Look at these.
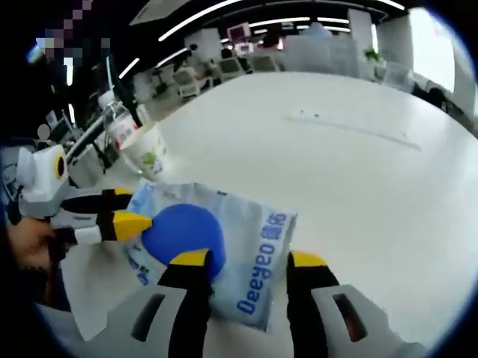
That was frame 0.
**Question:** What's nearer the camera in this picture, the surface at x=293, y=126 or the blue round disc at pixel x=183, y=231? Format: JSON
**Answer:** {"estimate": "blue round disc at pixel x=183, y=231"}

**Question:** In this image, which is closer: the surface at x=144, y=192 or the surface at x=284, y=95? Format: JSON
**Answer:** {"estimate": "surface at x=144, y=192"}

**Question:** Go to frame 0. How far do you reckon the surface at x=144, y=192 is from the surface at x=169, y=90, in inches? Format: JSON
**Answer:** {"estimate_in": 217.8}

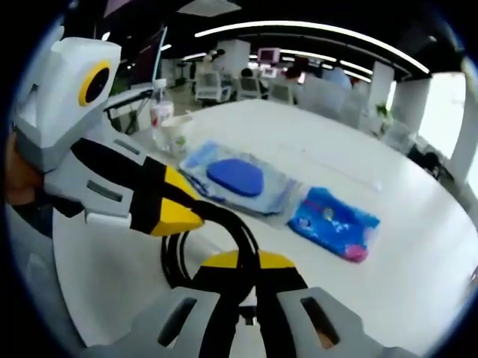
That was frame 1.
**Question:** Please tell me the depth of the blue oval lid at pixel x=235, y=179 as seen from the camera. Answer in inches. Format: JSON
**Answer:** {"estimate_in": 10.3}

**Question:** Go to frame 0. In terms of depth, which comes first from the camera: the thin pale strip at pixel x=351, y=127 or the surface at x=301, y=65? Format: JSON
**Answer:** {"estimate": "thin pale strip at pixel x=351, y=127"}

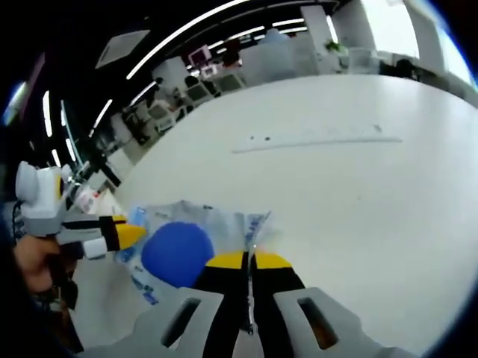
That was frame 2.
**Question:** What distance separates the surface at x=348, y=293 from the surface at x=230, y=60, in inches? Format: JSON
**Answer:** {"estimate_in": 89.2}

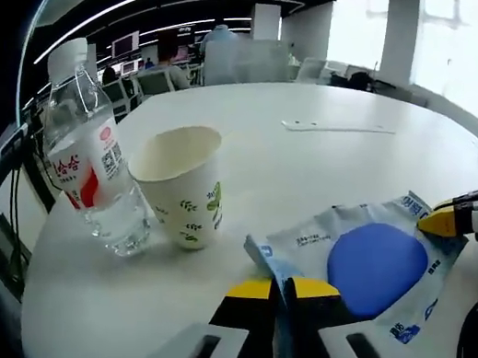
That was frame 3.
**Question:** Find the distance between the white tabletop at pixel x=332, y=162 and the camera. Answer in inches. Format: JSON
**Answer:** {"estimate_in": 10.0}

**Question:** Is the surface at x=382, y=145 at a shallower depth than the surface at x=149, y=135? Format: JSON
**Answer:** {"estimate": true}

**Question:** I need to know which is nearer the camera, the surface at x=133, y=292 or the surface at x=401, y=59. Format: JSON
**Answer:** {"estimate": "surface at x=133, y=292"}

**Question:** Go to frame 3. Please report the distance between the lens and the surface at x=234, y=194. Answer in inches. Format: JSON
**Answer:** {"estimate_in": 8.2}

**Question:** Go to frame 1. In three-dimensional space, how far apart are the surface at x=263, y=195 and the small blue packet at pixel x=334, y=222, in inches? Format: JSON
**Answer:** {"estimate_in": 4.6}

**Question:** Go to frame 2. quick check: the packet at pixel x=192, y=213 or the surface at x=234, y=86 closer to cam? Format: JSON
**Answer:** {"estimate": "packet at pixel x=192, y=213"}

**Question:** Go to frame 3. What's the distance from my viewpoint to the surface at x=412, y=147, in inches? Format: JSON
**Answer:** {"estimate_in": 11.9}

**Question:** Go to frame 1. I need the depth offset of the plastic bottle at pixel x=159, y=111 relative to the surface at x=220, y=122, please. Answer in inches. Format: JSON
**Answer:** {"estimate_in": -9.4}

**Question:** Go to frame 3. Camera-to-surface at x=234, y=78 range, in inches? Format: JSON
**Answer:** {"estimate_in": 36.9}

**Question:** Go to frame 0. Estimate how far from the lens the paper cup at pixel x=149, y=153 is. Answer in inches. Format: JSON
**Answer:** {"estimate_in": 8.1}

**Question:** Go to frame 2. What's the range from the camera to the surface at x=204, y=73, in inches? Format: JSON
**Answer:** {"estimate_in": 104.8}

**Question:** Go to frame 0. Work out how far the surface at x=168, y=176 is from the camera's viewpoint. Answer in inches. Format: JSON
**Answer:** {"estimate_in": 9.6}

